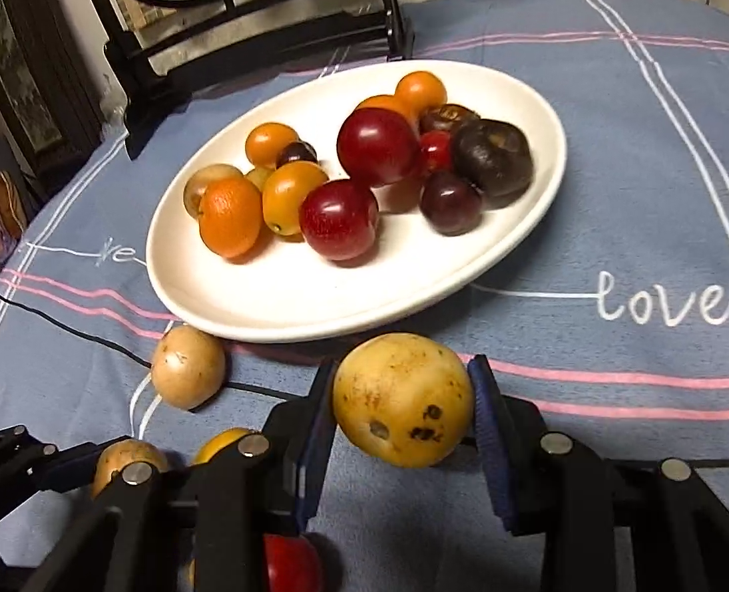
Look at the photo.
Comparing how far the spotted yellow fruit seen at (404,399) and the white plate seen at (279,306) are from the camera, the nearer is the spotted yellow fruit.
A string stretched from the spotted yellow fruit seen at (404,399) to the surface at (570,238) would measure 13.0cm.
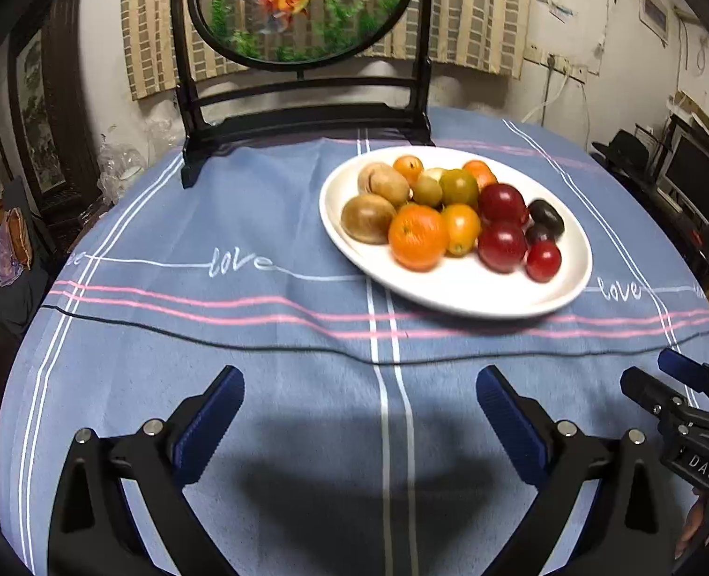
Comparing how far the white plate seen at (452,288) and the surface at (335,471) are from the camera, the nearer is the surface at (335,471).
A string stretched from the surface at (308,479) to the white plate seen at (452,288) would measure 16.1cm.
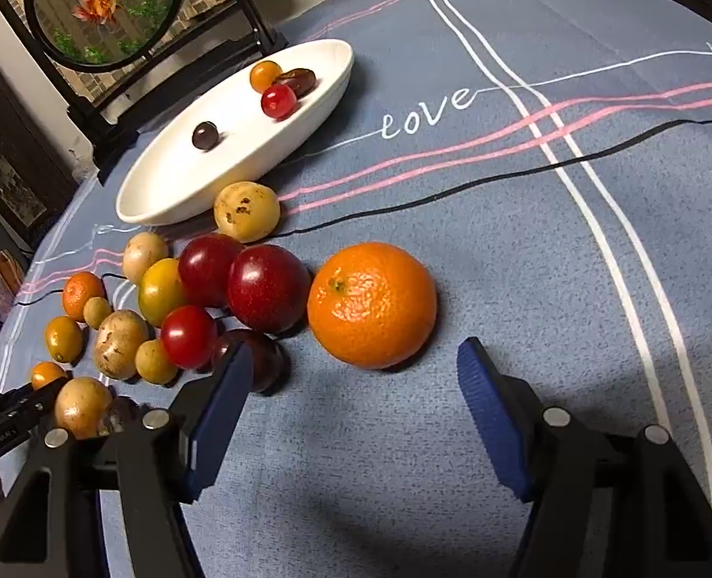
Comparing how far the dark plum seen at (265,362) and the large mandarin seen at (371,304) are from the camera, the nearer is the large mandarin.
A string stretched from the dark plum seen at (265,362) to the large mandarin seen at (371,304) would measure 5.5cm.
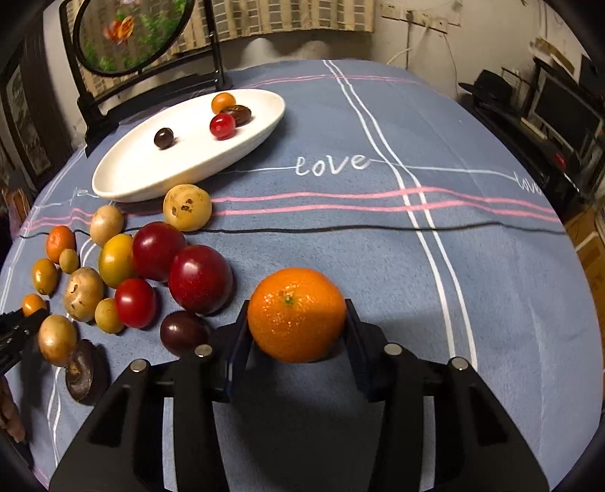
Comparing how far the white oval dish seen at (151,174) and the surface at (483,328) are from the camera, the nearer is the surface at (483,328).
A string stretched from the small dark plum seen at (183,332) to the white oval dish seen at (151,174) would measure 20.7cm.
